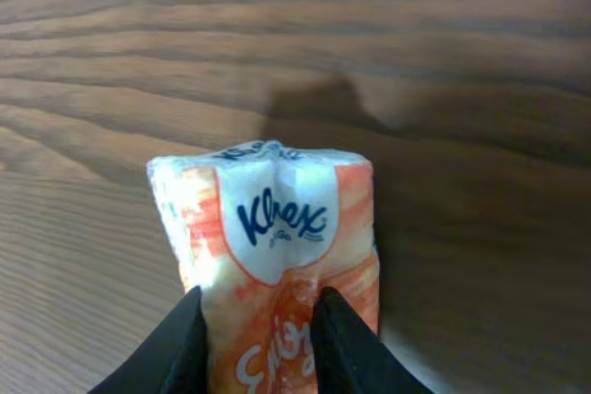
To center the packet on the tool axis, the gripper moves zero centimetres to the right and three centimetres up.
